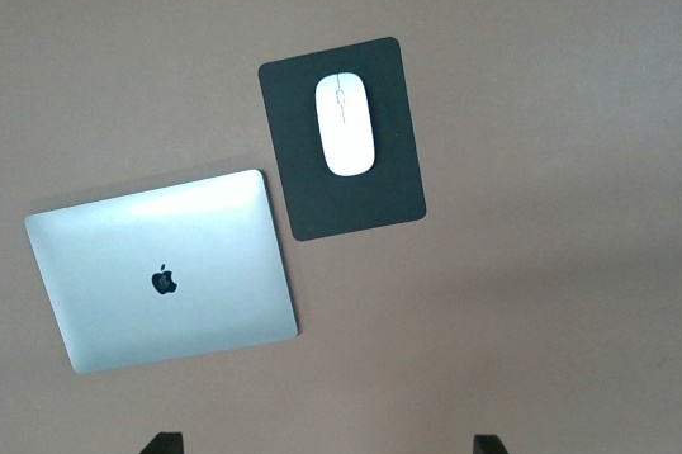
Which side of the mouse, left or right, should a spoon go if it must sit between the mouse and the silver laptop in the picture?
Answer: left
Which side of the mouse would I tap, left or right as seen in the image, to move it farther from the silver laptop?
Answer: left
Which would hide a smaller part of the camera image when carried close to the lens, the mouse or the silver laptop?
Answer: the mouse
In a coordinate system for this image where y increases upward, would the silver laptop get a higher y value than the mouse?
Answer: no
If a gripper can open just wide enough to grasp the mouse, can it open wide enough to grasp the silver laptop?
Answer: no
